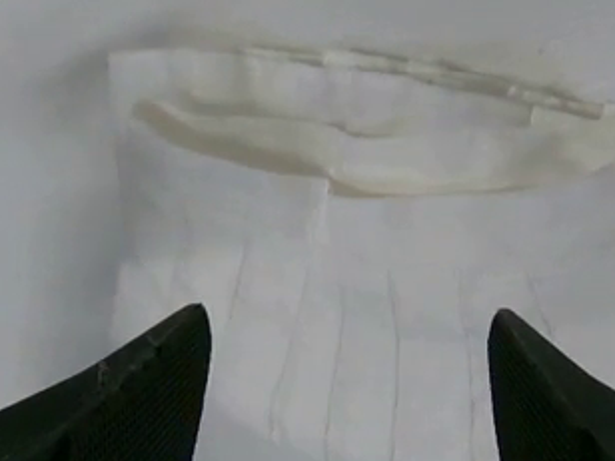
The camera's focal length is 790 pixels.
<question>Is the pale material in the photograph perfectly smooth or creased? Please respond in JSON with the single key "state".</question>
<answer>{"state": "creased"}</answer>
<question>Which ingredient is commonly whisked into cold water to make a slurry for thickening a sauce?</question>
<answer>Cornstarch.</answer>
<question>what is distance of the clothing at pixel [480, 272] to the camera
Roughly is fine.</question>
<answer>343 millimeters</answer>
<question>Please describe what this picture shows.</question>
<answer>A pale, creased piece of fabric, possibly a garment, lies on a whitish surface, with two black gripper fingers reaching in from the lower corners.</answer>
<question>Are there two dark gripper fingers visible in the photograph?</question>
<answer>Yes, two are visible.</answer>
